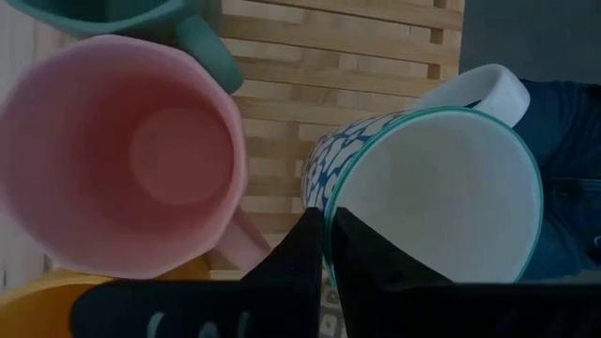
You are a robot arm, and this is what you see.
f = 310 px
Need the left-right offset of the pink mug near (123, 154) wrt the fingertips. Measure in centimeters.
12 cm to the left

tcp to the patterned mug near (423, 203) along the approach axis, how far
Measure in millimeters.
about 37 mm

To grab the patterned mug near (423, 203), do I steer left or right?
right

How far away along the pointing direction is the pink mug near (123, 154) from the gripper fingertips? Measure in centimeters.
about 8 cm

